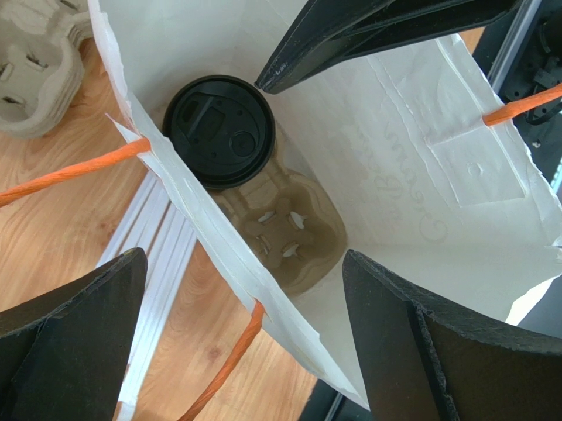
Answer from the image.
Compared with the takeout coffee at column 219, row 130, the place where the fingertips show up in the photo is lower.
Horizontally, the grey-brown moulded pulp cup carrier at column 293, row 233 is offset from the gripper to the right.
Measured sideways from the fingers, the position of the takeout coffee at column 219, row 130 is 2.1 cm to the left.
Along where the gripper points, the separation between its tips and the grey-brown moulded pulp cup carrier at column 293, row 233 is 15.7 cm.
